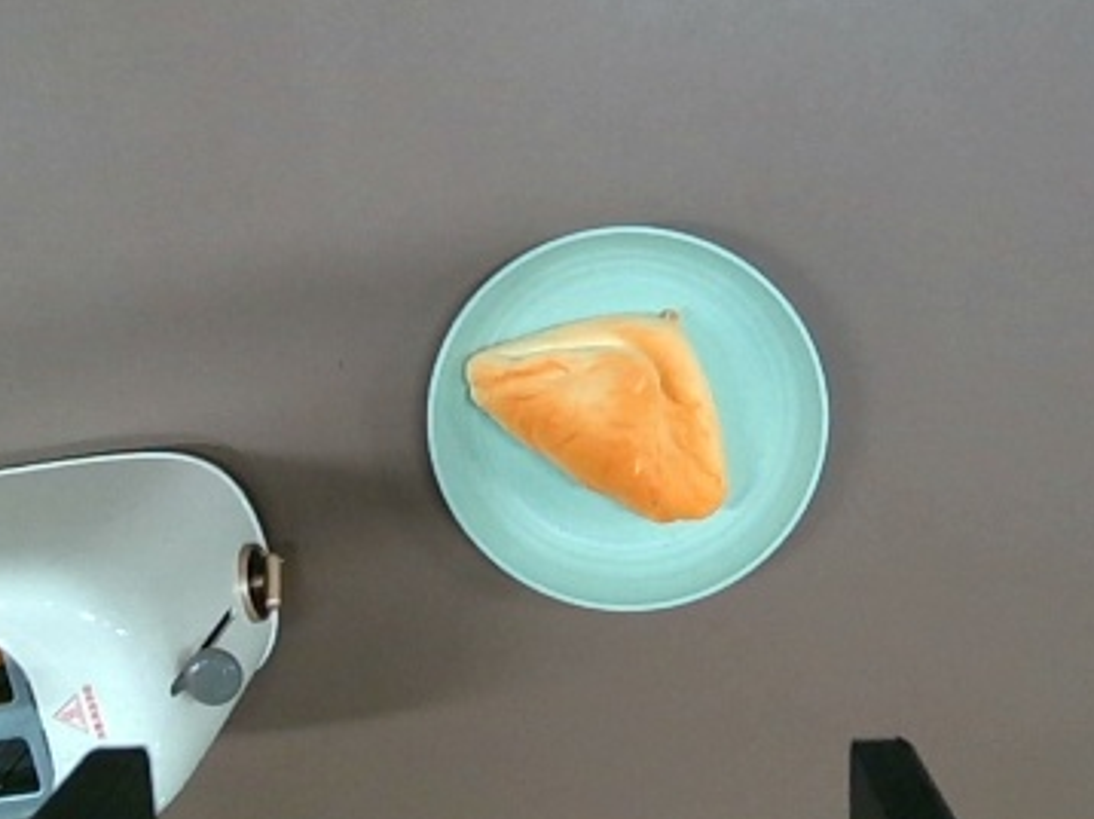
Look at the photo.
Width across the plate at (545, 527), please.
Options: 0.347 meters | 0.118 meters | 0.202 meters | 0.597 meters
0.202 meters

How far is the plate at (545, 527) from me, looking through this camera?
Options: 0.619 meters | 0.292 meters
0.619 meters

